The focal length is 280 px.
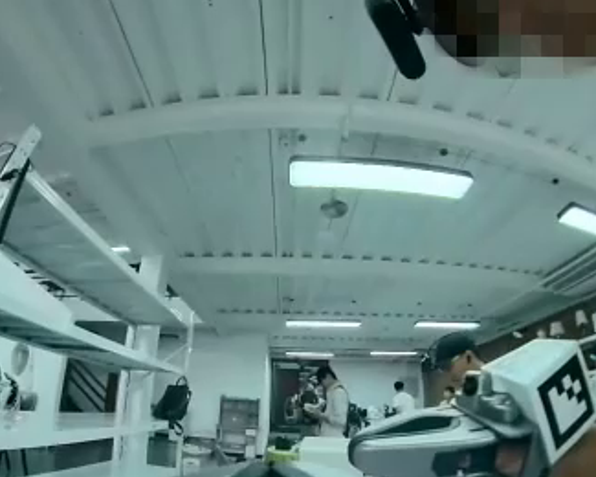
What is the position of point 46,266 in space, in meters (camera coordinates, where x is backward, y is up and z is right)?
(-1.254, -0.072, -1.460)

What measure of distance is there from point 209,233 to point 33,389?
11.778 feet

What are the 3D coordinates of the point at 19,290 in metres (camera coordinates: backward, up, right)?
(-3.194, -0.530, -4.534)

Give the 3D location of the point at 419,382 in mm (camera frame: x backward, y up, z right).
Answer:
(-5207, -2927, 2708)

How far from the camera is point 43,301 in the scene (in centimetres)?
336.1

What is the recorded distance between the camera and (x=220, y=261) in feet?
10.715

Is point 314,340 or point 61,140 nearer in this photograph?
point 61,140

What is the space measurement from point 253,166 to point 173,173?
2.193 ft

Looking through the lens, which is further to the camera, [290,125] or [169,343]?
[169,343]

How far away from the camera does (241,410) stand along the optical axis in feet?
15.156

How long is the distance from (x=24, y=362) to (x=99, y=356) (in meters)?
3.340

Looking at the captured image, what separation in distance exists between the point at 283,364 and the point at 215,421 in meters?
1.888

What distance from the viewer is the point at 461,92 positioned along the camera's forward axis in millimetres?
1646

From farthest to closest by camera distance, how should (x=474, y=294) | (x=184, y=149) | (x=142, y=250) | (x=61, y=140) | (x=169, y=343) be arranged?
(x=169, y=343)
(x=474, y=294)
(x=142, y=250)
(x=184, y=149)
(x=61, y=140)

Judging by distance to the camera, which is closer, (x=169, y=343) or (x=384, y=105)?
(x=384, y=105)

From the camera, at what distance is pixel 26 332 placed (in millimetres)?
965

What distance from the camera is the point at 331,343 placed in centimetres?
530.9

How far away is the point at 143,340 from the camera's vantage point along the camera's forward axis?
220.2 centimetres

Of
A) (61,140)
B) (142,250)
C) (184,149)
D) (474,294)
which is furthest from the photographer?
(474,294)

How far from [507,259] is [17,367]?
7.160 m

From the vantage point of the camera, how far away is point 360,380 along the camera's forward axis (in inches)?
201.50

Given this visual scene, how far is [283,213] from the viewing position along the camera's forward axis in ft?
8.804

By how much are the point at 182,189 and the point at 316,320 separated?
126.07 inches
